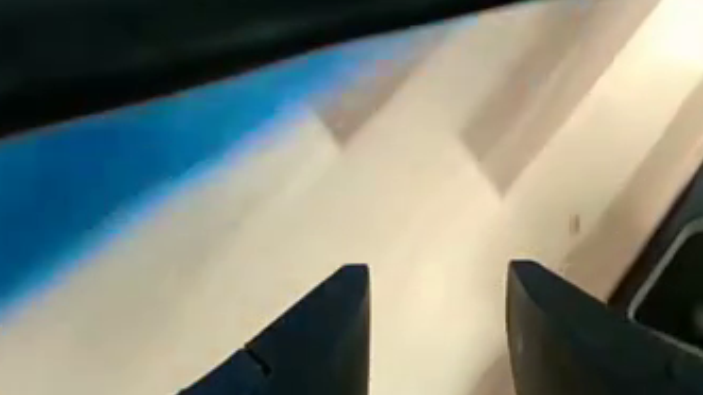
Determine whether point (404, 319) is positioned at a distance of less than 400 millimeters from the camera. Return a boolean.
True
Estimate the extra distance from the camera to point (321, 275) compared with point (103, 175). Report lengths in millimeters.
25 millimeters
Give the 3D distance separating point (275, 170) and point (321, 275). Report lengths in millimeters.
26 millimeters
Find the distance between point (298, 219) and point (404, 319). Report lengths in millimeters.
39 millimeters
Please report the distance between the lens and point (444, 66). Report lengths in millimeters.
167 millimeters
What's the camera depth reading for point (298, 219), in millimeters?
152 millimeters
